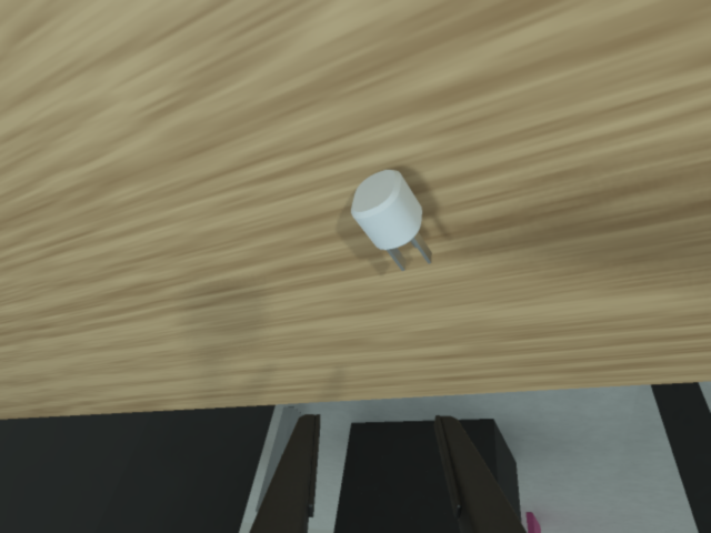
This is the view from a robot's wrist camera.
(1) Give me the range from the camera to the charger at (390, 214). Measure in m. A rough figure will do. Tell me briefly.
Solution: The estimated depth of the charger at (390, 214) from the camera is 0.16 m.
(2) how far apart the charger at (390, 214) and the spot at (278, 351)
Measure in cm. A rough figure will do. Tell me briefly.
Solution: The distance separating the charger at (390, 214) and the spot at (278, 351) is roughly 18 cm.
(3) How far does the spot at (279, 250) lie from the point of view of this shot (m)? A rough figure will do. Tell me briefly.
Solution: The distance between the lens and the spot at (279, 250) is 0.23 m.
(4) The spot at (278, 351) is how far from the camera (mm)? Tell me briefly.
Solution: The z-distance from the camera to the spot at (278, 351) is 310 mm.
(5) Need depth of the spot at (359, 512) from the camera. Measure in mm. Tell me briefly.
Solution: In this image, the depth of the spot at (359, 512) is roughly 1849 mm.
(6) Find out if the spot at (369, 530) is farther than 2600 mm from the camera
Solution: No.
